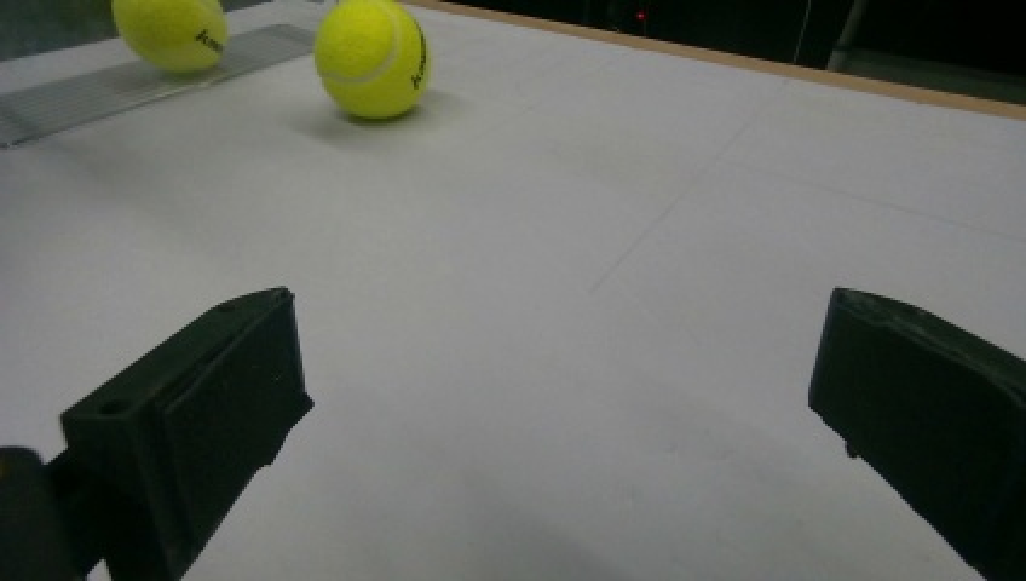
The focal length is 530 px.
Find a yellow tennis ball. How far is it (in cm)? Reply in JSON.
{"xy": [371, 59], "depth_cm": 28.0}
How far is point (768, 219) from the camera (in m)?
0.237
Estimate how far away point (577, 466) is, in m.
0.146
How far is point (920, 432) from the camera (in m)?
0.074
